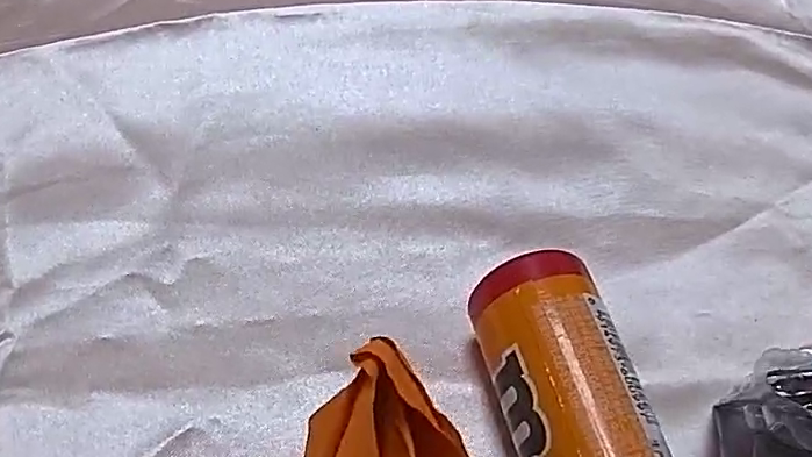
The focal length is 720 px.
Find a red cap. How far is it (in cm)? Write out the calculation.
Position in the image: (536, 265)
Edges: (469, 298), (578, 258)
Apparent span = √((578 − 469)² + (298 − 258)²) = 116 px
Physical span ≈ 2.4 cm
Depth = focal length × physical span ÷ apparent span = 720 × 2.4 ÷ 116 = 14.9 cm
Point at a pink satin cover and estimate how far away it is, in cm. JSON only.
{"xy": [245, 23], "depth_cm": 20.7}
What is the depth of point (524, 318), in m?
0.135
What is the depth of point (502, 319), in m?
0.138
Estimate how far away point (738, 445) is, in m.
0.142
